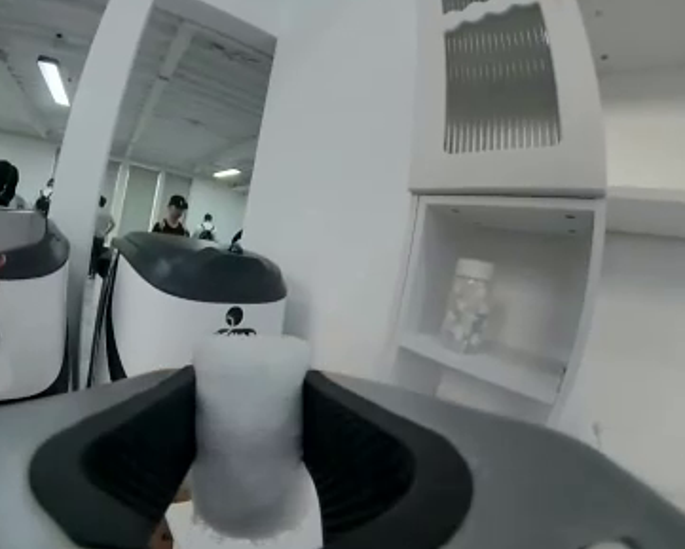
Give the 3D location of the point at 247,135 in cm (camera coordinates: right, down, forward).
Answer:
(-120.7, -187.2, 341.9)

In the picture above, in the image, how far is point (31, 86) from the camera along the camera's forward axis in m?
1.519

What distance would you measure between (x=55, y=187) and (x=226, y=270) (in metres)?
0.913

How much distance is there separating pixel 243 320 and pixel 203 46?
215.0 cm

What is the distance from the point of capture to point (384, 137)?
0.797 meters

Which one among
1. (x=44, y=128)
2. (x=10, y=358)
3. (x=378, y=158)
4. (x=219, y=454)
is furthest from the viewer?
(x=44, y=128)

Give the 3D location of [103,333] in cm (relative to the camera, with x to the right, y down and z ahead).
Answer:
(-66.8, 19.7, 63.8)

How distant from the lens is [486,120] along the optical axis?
0.399 metres

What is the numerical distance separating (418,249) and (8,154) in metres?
6.450

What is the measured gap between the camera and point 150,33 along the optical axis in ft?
4.222

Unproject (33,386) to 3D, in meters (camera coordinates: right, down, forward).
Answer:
(-0.666, 0.296, 0.396)

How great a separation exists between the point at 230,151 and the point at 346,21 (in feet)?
12.290

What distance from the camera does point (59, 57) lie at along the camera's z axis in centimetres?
126.5

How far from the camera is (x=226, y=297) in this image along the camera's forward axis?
673 mm

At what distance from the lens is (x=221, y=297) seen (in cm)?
66.1

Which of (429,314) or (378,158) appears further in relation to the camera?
(378,158)

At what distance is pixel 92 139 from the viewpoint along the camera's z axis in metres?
0.800

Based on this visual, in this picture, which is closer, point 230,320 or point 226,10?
point 230,320

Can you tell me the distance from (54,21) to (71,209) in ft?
5.929

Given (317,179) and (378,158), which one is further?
(317,179)

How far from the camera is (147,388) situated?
79mm

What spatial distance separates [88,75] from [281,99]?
0.920 m

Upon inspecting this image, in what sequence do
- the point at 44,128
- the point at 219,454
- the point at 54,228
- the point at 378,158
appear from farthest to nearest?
the point at 44,128, the point at 378,158, the point at 54,228, the point at 219,454
